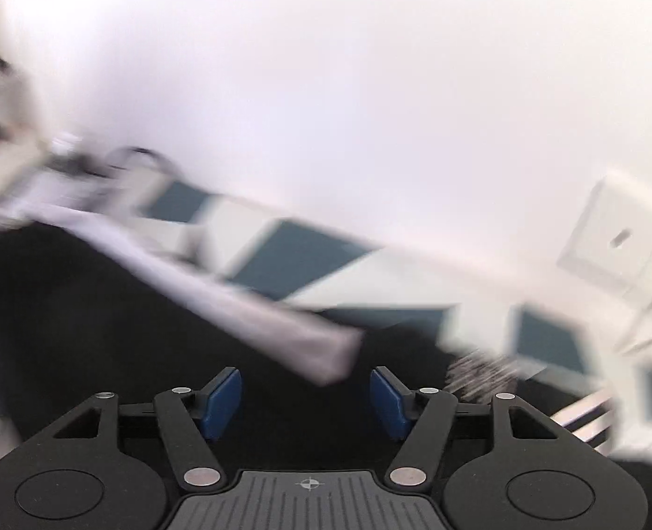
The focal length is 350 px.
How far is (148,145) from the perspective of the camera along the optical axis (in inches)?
17.01

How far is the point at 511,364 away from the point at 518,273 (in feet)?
0.313

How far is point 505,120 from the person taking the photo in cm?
24.6

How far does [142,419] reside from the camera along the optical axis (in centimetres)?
7.5

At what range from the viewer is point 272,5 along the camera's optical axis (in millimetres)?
261

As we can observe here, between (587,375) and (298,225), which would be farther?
(298,225)

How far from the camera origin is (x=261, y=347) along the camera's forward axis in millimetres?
261

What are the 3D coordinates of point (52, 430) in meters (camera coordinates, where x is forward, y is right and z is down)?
(0.056, -0.063, 0.038)

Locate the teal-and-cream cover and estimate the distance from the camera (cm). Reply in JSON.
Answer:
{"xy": [294, 255], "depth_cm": 35.0}

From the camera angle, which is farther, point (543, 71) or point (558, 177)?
point (558, 177)

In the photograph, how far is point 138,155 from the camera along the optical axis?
45.1 centimetres

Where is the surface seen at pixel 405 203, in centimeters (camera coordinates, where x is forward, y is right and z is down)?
(33.3, 7.7, -6.0)

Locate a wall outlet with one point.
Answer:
[622, 241]

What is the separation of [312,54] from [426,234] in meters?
0.203

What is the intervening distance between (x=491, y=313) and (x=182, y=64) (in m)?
0.427

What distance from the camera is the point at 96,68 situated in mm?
380

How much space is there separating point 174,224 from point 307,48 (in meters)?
0.239

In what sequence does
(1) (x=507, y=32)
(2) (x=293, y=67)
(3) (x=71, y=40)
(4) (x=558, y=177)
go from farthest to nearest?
(3) (x=71, y=40) → (2) (x=293, y=67) → (4) (x=558, y=177) → (1) (x=507, y=32)

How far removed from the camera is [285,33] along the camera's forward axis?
27.7 centimetres
